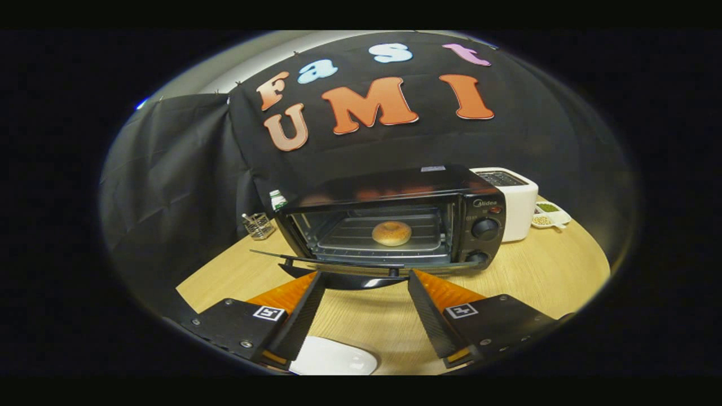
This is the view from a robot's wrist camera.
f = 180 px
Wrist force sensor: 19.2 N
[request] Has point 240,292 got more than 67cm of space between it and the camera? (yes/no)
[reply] No.
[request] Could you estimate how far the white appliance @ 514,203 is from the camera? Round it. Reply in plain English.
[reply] Roughly 30cm from the viewpoint.
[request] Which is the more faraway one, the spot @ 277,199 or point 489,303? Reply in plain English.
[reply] The spot @ 277,199 is deeper.
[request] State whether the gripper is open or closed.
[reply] open
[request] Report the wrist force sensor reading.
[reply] 19.2 N
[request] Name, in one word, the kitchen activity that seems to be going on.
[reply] baking
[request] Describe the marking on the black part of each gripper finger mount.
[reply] black-and-white square tag
